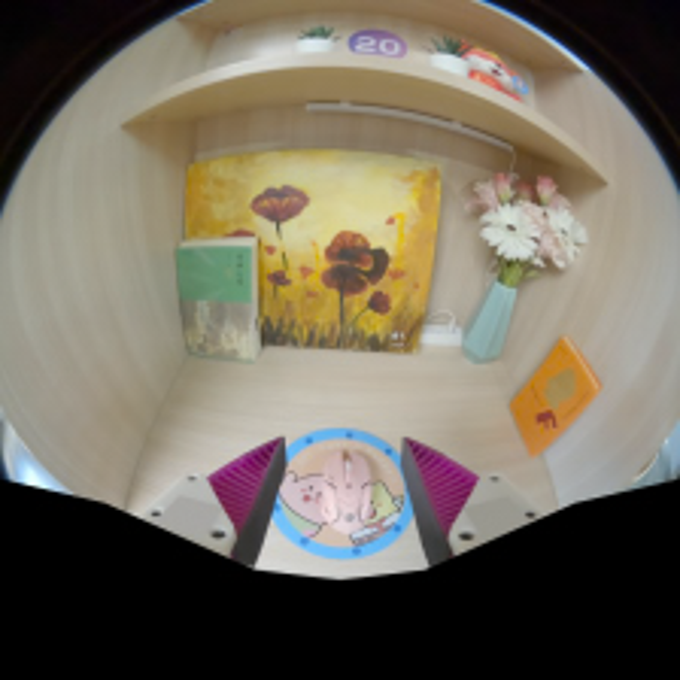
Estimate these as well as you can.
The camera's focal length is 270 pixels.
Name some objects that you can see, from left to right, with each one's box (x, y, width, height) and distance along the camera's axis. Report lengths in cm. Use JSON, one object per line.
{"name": "green book", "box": [176, 237, 85, 124], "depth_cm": 45.2}
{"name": "yellow flower painting", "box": [185, 149, 255, 203], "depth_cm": 45.5}
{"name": "round blue cartoon coaster", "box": [273, 428, 140, 131], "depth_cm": 30.3}
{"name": "red and white toy figurine", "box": [319, 449, 54, 85], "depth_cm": 28.6}
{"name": "white power strip", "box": [419, 325, 42, 21], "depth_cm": 59.8}
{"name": "light blue vase", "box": [461, 282, 55, 82], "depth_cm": 50.6}
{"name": "white and pink flower", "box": [468, 173, 121, 112], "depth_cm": 32.6}

